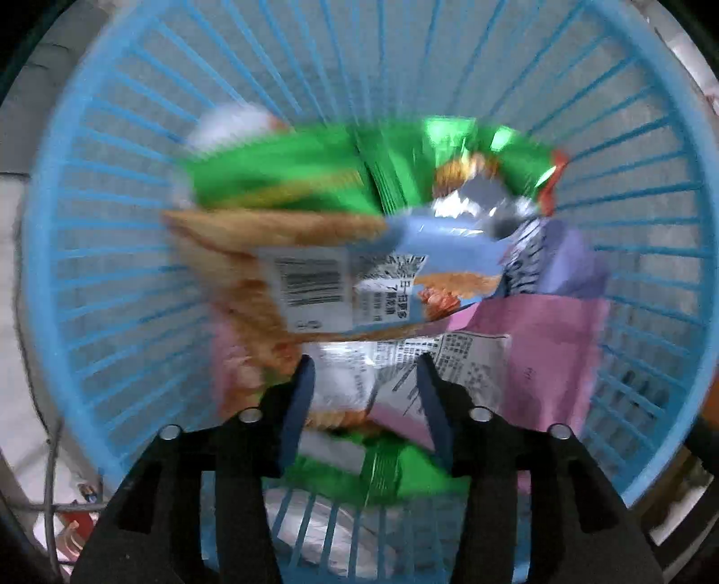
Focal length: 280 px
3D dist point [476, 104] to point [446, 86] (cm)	2
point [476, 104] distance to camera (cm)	11
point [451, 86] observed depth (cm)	10
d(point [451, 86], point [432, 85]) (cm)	1
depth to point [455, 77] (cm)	9
